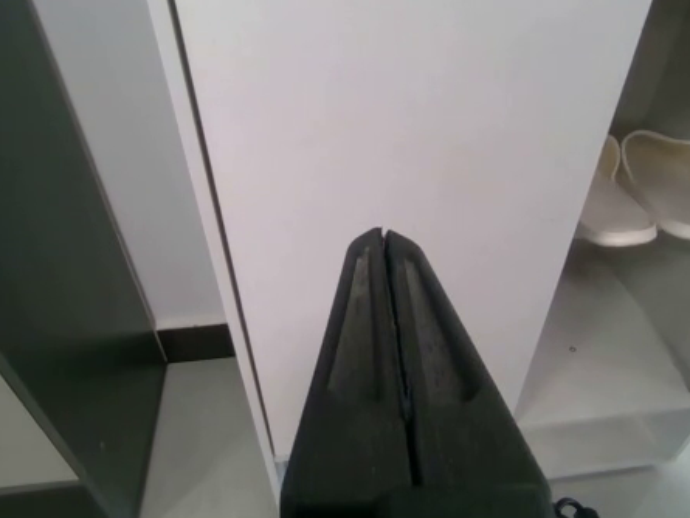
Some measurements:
Query: Estimate how far from the lens the spot at 140,377 is. (Unit: centimetres) Round it.
Result: 64
Query: depth of the spot at 407,162
(Unit: centimetres) Round it.
Result: 30
Query: What's the z-distance of the spot at 382,64 from the camera in centimetres? Round it.
Result: 26
Query: What distance separates the spot at 541,248 from the camera in centimetres? Round it.
Result: 36
Query: Which is farther away in this picture, the spot at 160,259 or the spot at 222,48?
Result: spot at 160,259
Query: Camera distance of the spot at 19,69 in centimetres? Round it.
Result: 42
Query: If you stretched a string from the spot at 160,259 straight to the spot at 407,162, how long would it be in centimetres? Round it.
Result: 44
